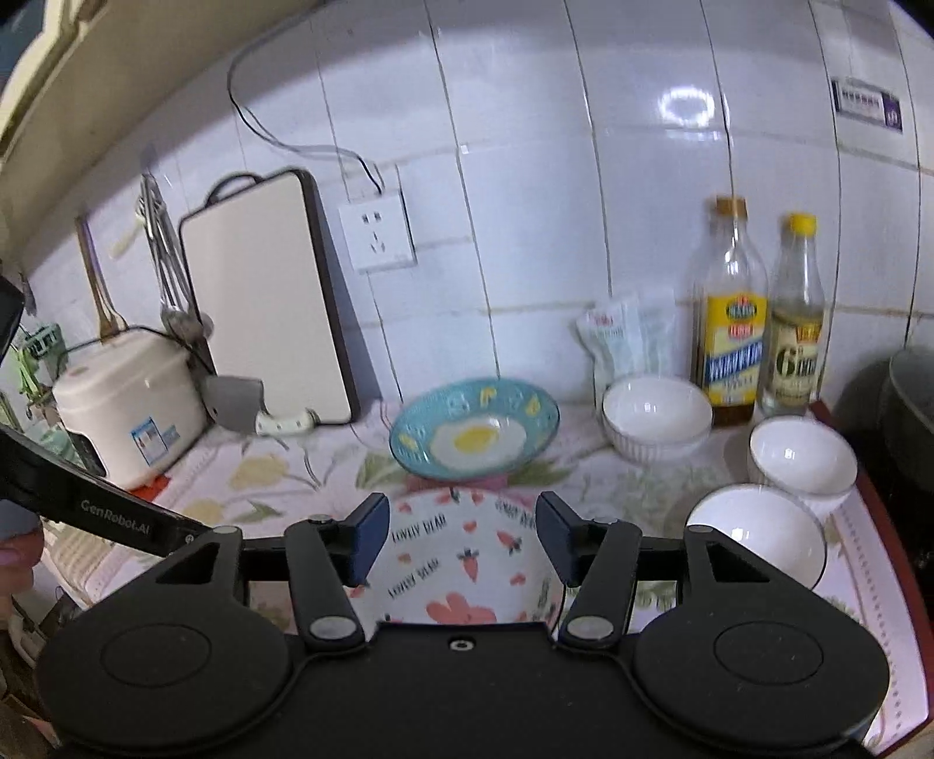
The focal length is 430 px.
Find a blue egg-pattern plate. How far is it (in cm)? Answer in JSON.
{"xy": [468, 431], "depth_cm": 54.2}
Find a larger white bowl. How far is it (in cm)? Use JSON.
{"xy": [653, 417], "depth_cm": 44.3}
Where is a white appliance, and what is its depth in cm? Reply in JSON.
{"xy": [131, 409], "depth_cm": 52.1}
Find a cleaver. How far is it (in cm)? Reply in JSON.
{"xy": [234, 404], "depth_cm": 65.0}
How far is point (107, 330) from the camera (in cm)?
72.4
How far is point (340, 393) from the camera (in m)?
0.593
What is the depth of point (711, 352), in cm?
41.3
